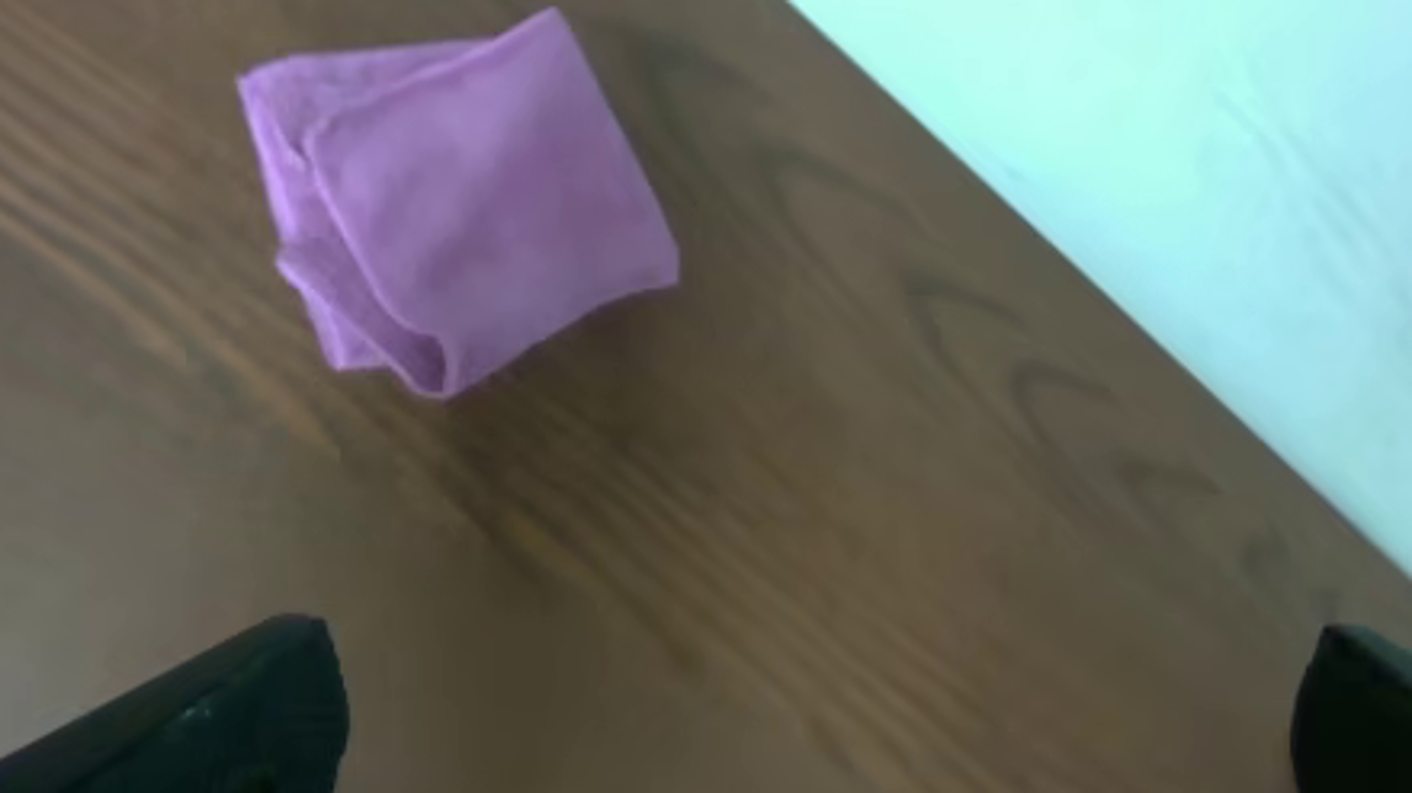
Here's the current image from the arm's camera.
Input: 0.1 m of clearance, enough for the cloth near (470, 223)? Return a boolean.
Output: False
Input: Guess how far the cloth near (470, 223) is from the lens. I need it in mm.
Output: 416 mm
